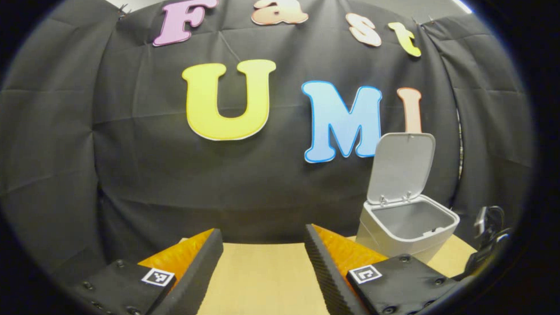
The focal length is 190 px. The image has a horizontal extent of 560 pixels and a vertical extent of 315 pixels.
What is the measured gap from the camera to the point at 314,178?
63.9cm

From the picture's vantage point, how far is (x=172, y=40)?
19.24 inches

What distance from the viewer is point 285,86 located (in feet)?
1.961

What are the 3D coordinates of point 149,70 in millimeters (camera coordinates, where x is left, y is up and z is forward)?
(504, 389, 506)

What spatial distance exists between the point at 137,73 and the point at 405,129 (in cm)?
117.6

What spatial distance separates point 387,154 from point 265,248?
57.1 cm

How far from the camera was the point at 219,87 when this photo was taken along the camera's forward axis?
0.573 m

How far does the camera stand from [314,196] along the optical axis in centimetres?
64.6

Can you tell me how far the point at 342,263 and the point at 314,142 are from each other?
1.853 feet

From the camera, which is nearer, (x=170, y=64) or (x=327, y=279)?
(x=327, y=279)

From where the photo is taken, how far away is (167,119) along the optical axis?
1.786 feet

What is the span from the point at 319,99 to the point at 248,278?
751mm

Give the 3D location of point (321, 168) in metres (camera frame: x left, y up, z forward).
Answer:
(-0.149, -0.043, 0.638)

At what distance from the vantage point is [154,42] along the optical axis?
47.7 cm

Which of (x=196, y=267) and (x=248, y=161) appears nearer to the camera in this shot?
(x=196, y=267)

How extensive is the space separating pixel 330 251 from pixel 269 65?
2.128ft

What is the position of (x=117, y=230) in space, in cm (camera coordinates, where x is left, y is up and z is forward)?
(77.2, -43.3, 55.5)

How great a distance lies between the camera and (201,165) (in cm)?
58.6

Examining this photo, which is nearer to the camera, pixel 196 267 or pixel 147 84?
pixel 196 267

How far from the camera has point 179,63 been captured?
1.706 ft

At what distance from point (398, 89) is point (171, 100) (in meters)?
0.946
